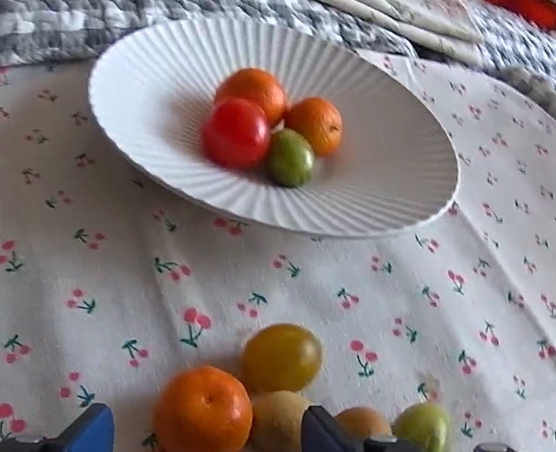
Input: The surface at x=173, y=216 is how far from the surface at x=326, y=392?
a: 1.4 cm
b: 11.3 cm
c: 2.8 cm
d: 5.7 cm
Output: b: 11.3 cm
Input: Farther one, the surface at x=326, y=392 or the surface at x=372, y=168?
a: the surface at x=372, y=168
b: the surface at x=326, y=392
Output: a: the surface at x=372, y=168
Input: depth from camera for the surface at x=140, y=399
a: 17.7 cm
b: 29.8 cm
Output: a: 17.7 cm
Input: The surface at x=173, y=216 is how far from the camera?
a: 231.3 cm
b: 52.2 cm
c: 109.8 cm
d: 24.8 cm
Output: d: 24.8 cm
Input: Check which of the surface at x=529, y=303 and the surface at x=134, y=329 is farther from the camera.
a: the surface at x=134, y=329
b: the surface at x=529, y=303
Output: b: the surface at x=529, y=303
Input: Depth to the surface at x=274, y=298, please.
a: 15.7 cm
b: 23.3 cm
Output: b: 23.3 cm
Input: How far off is the surface at x=134, y=329 from the surface at x=372, y=168?
a: 35.6 cm
b: 17.4 cm
c: 72.8 cm
d: 149.0 cm
Output: b: 17.4 cm
